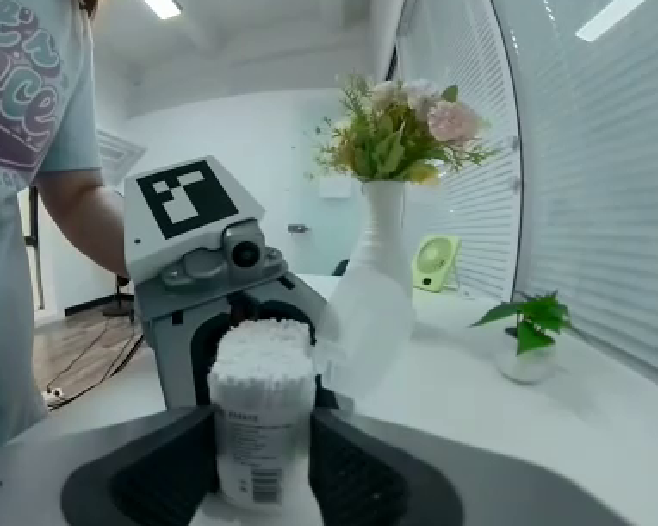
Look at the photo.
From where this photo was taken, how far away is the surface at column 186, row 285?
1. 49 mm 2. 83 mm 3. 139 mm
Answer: 3.
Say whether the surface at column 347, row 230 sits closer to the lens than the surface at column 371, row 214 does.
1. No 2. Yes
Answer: 1.
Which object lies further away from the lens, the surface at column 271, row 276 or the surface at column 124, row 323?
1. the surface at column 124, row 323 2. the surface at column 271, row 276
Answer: 1.
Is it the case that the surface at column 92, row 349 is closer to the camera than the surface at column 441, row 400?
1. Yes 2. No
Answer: 2.
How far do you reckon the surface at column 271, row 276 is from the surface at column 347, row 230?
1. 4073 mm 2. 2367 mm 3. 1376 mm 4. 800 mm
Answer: 2.
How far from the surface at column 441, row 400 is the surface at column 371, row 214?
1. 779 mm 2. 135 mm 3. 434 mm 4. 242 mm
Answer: 4.
